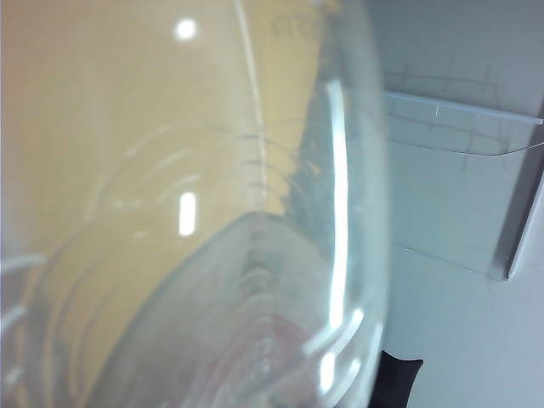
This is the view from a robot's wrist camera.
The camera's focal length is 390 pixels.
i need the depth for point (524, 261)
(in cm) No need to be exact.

About 154 centimetres.

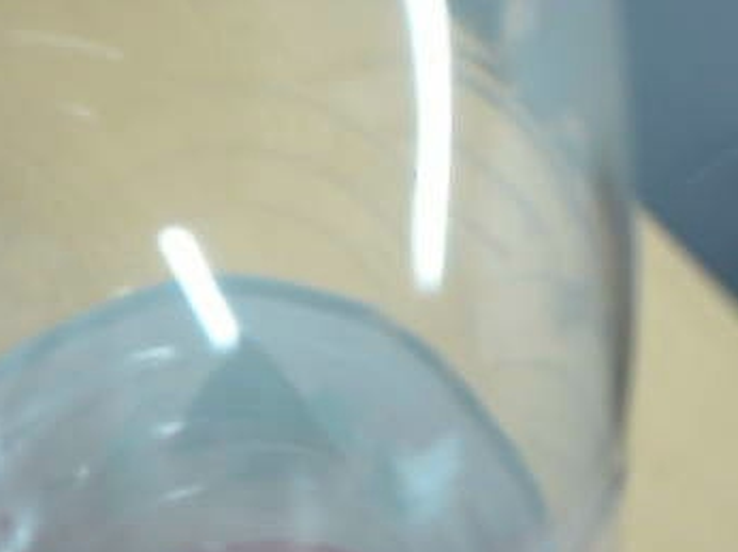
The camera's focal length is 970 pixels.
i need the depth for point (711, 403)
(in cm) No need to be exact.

About 52 centimetres.

